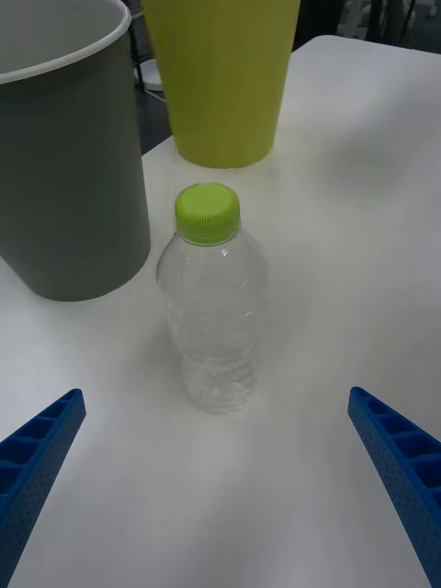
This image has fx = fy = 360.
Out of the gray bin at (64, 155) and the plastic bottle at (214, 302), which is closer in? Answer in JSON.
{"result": "plastic bottle"}
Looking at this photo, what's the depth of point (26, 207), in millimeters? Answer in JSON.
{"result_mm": 282}
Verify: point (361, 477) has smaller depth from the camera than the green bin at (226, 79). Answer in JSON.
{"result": true}
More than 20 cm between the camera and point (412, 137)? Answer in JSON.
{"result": true}
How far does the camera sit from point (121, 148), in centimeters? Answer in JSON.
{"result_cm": 30}
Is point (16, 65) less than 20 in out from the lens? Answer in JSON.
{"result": true}
